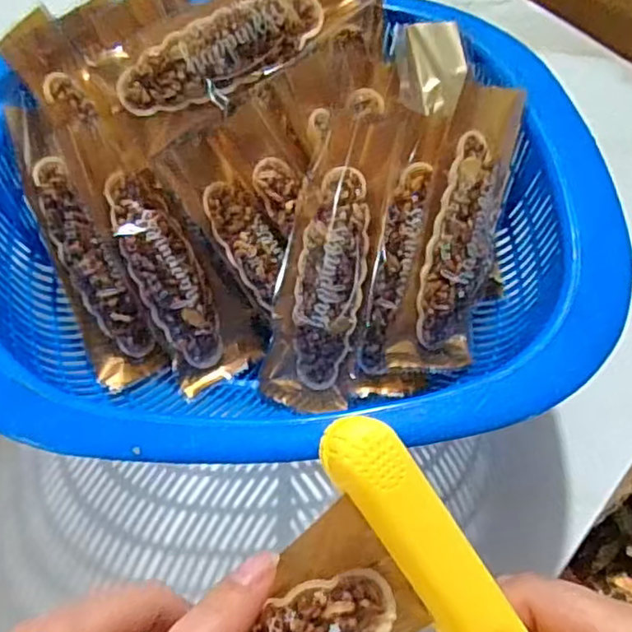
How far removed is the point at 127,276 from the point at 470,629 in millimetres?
219

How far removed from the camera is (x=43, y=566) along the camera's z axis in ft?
0.951

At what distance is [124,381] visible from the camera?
316mm

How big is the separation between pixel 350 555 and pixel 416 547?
0.021 meters

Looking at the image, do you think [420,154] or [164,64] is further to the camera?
[420,154]

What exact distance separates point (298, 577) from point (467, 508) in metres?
0.152

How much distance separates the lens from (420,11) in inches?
13.60

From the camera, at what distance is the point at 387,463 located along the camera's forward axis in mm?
171

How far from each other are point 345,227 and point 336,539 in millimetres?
149

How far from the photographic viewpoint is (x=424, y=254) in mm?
301

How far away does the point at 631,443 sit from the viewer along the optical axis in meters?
0.331

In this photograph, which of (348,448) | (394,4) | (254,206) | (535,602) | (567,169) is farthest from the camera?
(394,4)

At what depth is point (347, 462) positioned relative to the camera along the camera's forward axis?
171 millimetres

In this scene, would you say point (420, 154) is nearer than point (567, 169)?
No

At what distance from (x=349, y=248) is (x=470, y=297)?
0.203 feet

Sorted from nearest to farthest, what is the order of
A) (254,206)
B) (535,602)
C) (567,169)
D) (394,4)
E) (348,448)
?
(348,448), (535,602), (567,169), (254,206), (394,4)

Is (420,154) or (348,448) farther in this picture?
(420,154)

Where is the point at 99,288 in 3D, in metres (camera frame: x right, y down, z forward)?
(-0.105, -0.013, 0.307)

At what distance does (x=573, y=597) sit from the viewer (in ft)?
0.654

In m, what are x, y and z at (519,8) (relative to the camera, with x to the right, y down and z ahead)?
(0.178, -0.268, 0.554)

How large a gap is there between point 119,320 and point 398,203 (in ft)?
0.486

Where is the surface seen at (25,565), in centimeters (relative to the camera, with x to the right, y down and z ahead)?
(-13.3, 11.4, 29.0)

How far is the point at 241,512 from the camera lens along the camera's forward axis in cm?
30.6
